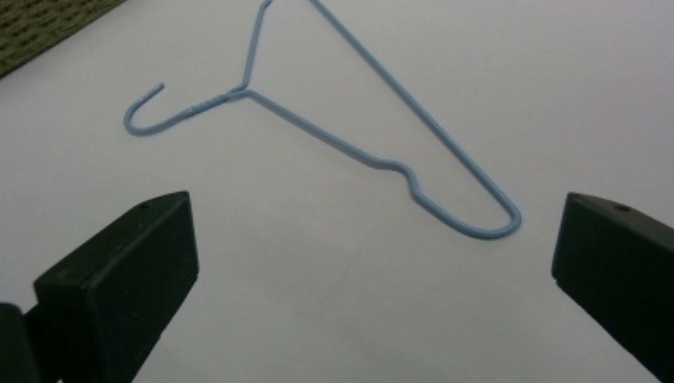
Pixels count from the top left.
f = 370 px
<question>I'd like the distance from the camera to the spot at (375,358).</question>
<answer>0.170 metres</answer>
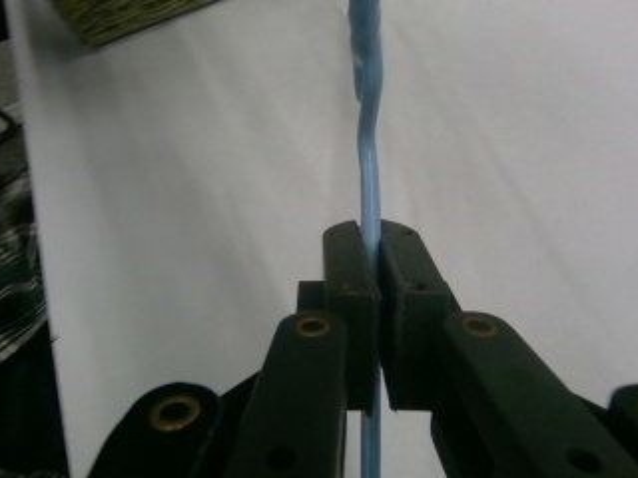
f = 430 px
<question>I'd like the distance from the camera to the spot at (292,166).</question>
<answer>0.258 metres</answer>
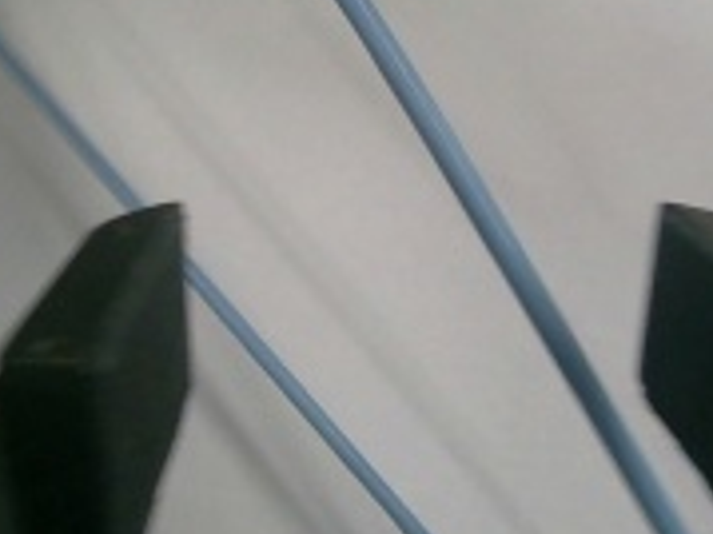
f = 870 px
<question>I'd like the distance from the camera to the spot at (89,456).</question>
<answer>0.072 metres</answer>
